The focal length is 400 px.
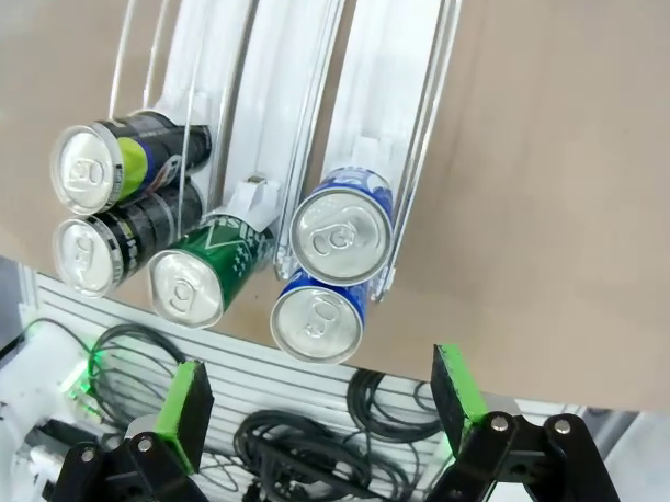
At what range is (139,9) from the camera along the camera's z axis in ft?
0.963

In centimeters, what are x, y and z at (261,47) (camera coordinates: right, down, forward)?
(-6.0, -16.5, 29.2)

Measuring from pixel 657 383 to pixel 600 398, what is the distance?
0.088 m

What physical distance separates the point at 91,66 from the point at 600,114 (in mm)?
477

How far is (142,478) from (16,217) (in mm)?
475

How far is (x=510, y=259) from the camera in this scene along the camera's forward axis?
331 mm

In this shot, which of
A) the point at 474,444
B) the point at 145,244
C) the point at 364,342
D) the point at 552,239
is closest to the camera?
the point at 474,444

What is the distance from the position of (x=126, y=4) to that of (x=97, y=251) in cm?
25.4

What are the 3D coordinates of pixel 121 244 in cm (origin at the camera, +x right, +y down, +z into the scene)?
(-13.1, -0.4, 22.1)

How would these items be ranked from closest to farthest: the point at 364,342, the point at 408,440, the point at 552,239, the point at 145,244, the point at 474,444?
the point at 474,444
the point at 145,244
the point at 552,239
the point at 364,342
the point at 408,440

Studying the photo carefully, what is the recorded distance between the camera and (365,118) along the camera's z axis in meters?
0.302

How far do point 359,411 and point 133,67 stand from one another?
539 millimetres

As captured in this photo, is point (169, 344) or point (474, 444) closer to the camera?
point (474, 444)

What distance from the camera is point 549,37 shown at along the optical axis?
0.863 ft

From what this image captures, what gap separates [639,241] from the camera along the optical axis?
306 mm

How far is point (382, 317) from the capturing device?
0.365 m

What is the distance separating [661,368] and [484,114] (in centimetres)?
37.3

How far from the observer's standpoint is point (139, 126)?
22.4 cm

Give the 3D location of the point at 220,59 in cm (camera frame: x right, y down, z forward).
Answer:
(-9.5, -16.0, 29.8)

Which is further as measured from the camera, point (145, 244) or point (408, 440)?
point (408, 440)

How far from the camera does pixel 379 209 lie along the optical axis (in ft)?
0.622

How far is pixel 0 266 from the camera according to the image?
1.516 m

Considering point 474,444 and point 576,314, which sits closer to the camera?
point 474,444
